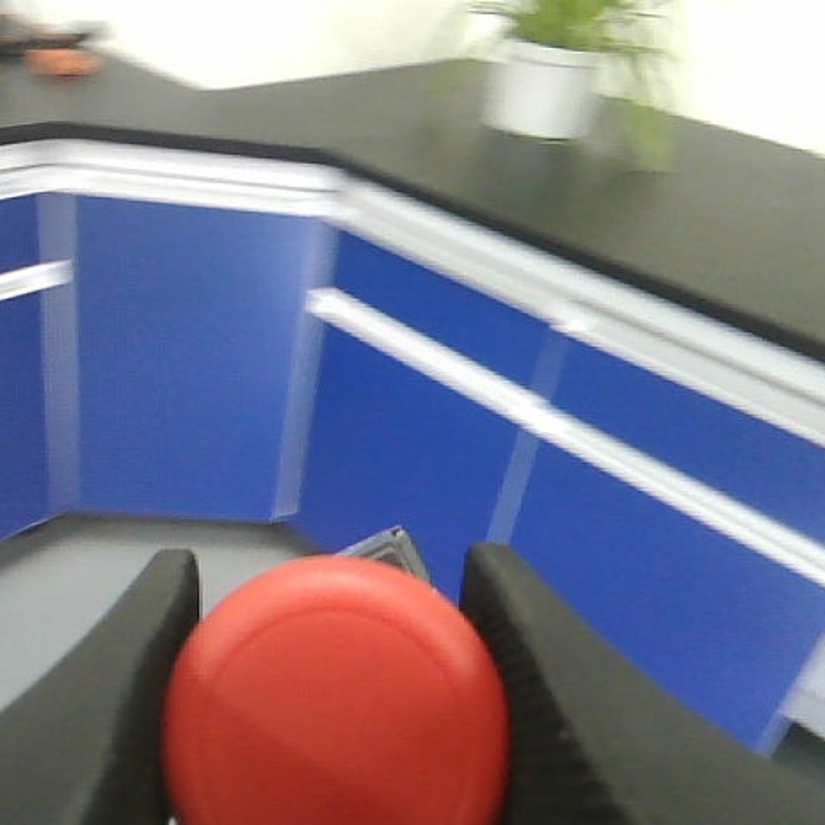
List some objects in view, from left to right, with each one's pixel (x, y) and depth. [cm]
- white plant pot: [539, 91], 131.7 cm
- potted green plant: [543, 84], 131.2 cm

